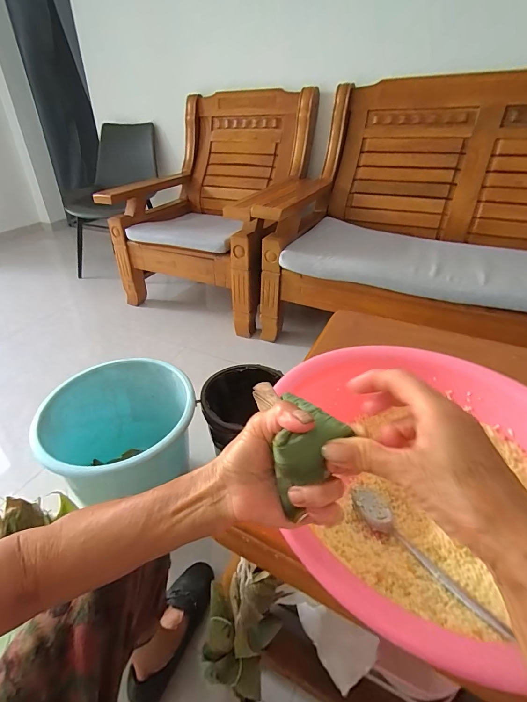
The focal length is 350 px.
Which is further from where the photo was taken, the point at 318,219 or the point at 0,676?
the point at 318,219

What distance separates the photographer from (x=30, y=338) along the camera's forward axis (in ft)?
5.070

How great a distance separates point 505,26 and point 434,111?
0.644 m

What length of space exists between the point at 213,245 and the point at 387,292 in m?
0.693

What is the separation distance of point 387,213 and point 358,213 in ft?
0.396

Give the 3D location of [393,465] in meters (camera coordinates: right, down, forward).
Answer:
(0.076, 0.067, 0.221)

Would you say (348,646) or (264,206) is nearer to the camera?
(348,646)

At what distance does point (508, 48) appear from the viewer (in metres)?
1.624

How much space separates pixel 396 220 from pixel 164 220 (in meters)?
1.153

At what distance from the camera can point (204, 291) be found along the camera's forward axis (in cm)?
208.7

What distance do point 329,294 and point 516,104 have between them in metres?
0.937

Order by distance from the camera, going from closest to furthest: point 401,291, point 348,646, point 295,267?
point 348,646
point 401,291
point 295,267

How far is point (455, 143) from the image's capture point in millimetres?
1354

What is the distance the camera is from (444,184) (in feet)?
4.553

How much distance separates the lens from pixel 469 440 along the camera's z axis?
207 mm

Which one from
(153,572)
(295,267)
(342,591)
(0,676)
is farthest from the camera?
(295,267)

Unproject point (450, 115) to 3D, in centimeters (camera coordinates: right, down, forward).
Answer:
(71.5, -92.2, 134.0)

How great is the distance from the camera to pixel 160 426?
1029 millimetres

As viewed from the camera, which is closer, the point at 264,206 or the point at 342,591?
the point at 342,591

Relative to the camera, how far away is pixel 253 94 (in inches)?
63.72

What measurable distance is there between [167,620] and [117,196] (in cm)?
156.1

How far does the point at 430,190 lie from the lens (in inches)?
55.49

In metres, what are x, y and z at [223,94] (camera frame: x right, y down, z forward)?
(-0.212, -1.336, 1.687)
